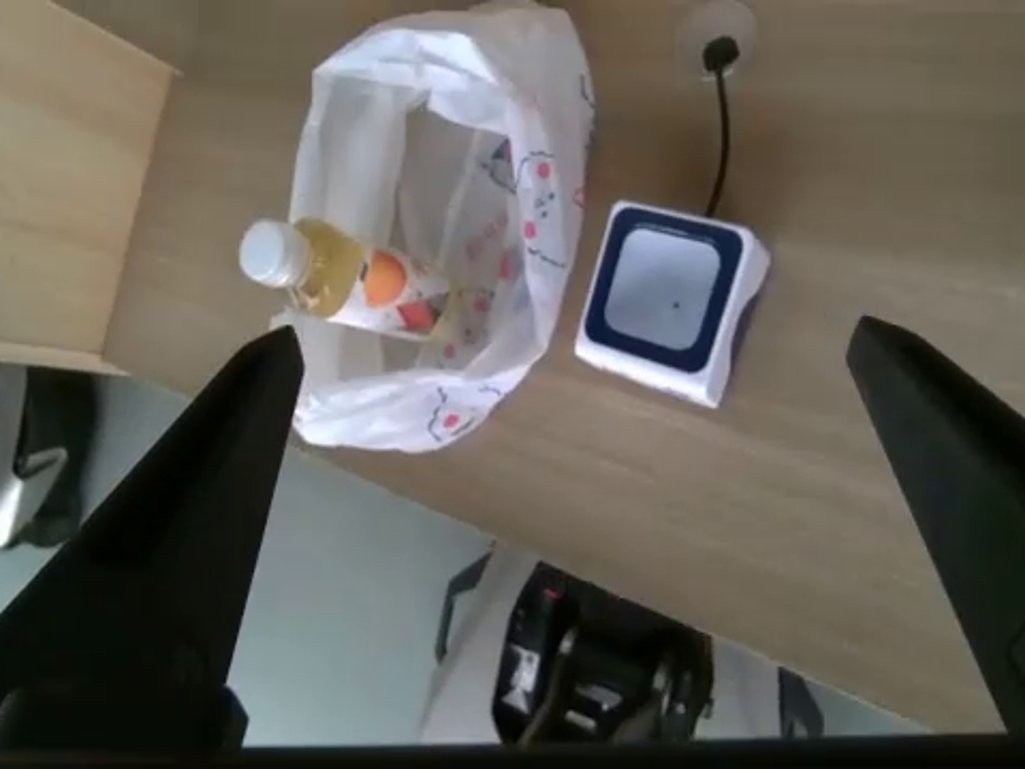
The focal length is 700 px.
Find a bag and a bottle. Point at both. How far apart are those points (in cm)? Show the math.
Bag: at (466, 92), depth ≈ 48.8 cm
Bottle: at (353, 280), depth ≈ 47.0 cm
Difference in the image plane ≈ 15.3 cm
Depth difference = 48.8 − 47.0 = 1.8 cm
Total distance = √(difference in the image plane² + depth difference²) = √(15.3² + 1.8²) = 15.4 cm
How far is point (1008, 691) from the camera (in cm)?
8.2
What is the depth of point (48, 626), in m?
0.07
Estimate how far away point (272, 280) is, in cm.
43.9
